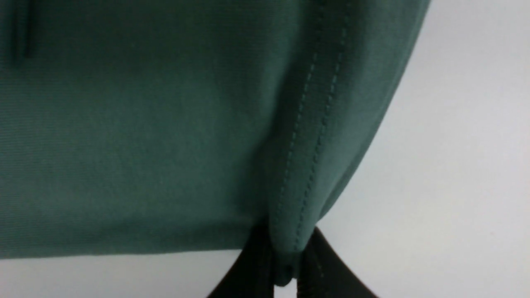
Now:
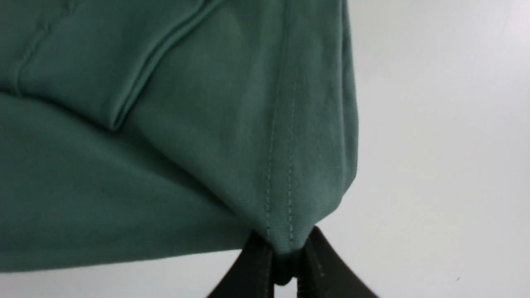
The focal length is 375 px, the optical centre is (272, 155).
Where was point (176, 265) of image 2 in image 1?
[124, 274]
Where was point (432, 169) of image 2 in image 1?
out of view
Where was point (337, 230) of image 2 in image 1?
[399, 210]
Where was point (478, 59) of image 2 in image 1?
out of view
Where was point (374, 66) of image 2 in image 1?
out of view
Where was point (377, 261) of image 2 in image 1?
[460, 247]
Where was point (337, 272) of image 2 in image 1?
on the gripper
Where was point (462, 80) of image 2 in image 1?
out of view
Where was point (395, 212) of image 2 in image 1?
[513, 177]
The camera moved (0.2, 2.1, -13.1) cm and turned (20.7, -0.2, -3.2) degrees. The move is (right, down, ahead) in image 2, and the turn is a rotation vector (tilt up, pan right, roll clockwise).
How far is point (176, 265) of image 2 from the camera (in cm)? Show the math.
Same point in image 1: (124, 274)
Lens distortion: small
Corrected for the turn = (124, 274) rotated by (-20.7, 0.2, 3.2) degrees = (83, 439)
Disparity in y = 439 - 265 = 174 px
Pixels from centre = 439 - 155 = 284 px
Depth = (focal length * move down - pixels from centre * move ahead) / disparity = (375 * 2.1 - 284 * (-13.1)) / 174 = (787.5 - (-3720.4)) / 174 = 4507.9 / 174 = 25.9 cm
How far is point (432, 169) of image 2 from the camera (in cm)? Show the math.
Same point in image 1: out of view, so can't triangulate
Depth by eye ~ 24.2 cm
